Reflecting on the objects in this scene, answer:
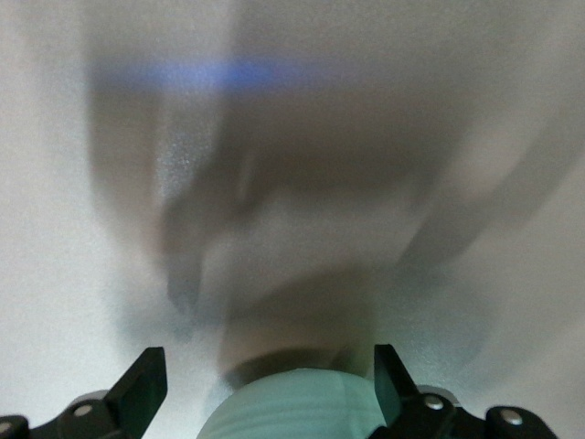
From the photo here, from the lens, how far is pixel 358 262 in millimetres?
149

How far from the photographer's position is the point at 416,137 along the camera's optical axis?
0.374ft

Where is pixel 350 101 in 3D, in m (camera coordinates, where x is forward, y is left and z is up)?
(0.105, -0.017, 0.036)

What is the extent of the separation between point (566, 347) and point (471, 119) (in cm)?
16.6

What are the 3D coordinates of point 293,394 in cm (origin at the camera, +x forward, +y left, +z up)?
(16.0, 0.0, -7.9)

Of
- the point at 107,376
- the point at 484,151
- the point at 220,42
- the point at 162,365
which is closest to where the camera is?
the point at 220,42

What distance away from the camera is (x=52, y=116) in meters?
0.10

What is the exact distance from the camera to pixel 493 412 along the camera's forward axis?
0.322 feet

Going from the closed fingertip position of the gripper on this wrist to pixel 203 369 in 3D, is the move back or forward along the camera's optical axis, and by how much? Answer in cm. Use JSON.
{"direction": "forward", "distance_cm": 3.1}

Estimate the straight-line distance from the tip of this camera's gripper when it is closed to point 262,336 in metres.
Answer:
0.02

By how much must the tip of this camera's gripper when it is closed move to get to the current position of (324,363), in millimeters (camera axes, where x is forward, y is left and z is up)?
(33, -28, -20)

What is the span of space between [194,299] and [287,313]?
0.04 metres

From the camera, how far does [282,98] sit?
0.10m

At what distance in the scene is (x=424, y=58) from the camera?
0.324 ft

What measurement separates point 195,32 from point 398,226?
96 millimetres

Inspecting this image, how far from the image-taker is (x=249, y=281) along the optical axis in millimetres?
153

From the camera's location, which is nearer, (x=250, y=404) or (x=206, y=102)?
(x=206, y=102)

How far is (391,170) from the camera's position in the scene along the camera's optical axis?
4.78 inches

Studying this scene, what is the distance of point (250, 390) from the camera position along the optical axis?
0.561 ft

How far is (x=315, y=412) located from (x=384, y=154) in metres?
0.11

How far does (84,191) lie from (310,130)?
0.263 ft

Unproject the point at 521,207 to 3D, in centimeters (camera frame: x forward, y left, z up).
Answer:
(13.4, -8.7, 0.5)

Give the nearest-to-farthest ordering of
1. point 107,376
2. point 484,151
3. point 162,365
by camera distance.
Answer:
point 484,151 < point 162,365 < point 107,376

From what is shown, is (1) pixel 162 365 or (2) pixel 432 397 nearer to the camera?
(2) pixel 432 397

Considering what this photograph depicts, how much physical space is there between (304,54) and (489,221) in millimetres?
96

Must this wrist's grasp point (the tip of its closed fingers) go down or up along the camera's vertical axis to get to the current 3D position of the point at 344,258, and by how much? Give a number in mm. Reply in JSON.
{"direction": "up", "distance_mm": 44}

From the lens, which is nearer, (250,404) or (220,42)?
(220,42)
